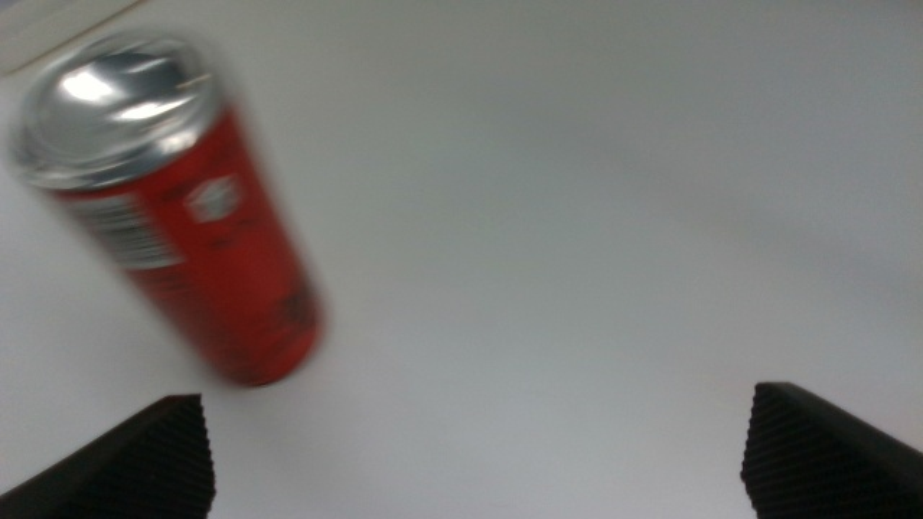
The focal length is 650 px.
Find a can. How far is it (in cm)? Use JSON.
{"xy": [204, 232], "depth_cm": 20.8}
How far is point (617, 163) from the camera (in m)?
0.35
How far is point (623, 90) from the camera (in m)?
0.38
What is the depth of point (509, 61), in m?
0.39
